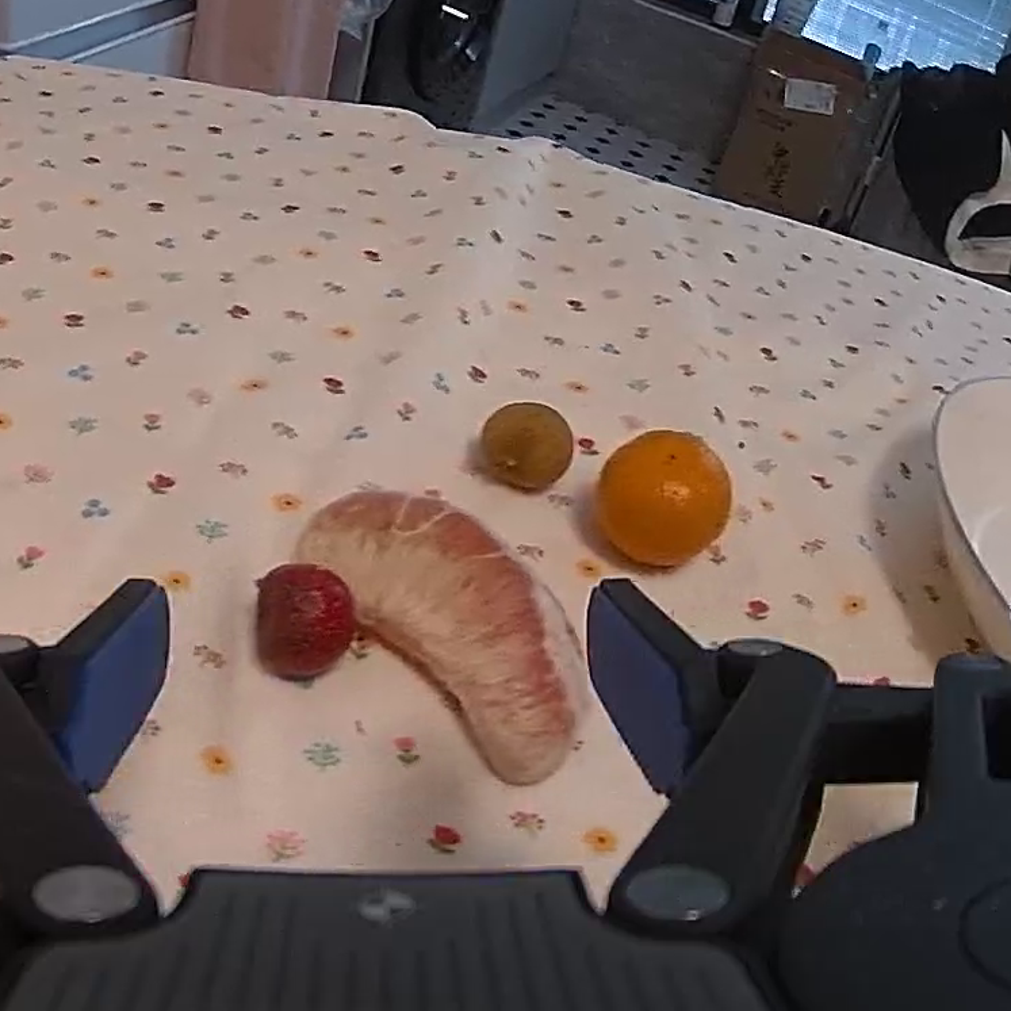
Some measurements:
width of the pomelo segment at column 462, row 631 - 37 mm
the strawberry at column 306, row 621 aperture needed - 24 mm
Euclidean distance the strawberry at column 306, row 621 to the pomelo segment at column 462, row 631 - 39 mm
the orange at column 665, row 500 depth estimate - 273 mm
